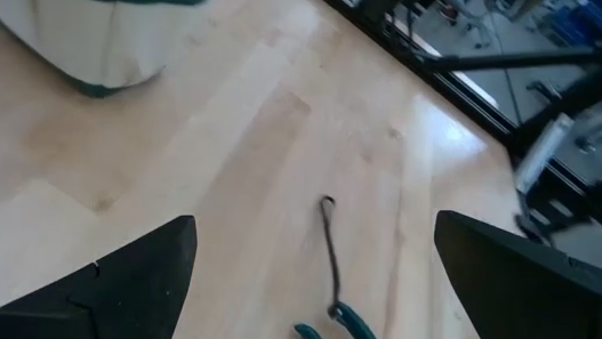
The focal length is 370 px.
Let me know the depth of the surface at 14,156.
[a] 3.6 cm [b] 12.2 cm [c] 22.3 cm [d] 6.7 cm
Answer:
c
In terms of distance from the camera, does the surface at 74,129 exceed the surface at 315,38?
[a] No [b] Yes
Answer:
a
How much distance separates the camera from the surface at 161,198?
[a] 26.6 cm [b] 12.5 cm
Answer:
a
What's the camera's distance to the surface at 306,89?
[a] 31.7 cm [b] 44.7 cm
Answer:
b
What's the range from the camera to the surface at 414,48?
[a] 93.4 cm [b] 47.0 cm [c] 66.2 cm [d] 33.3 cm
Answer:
c
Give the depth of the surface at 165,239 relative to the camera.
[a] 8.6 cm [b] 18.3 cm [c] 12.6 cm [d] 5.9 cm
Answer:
a
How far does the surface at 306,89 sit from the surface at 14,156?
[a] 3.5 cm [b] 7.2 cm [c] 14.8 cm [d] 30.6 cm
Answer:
d
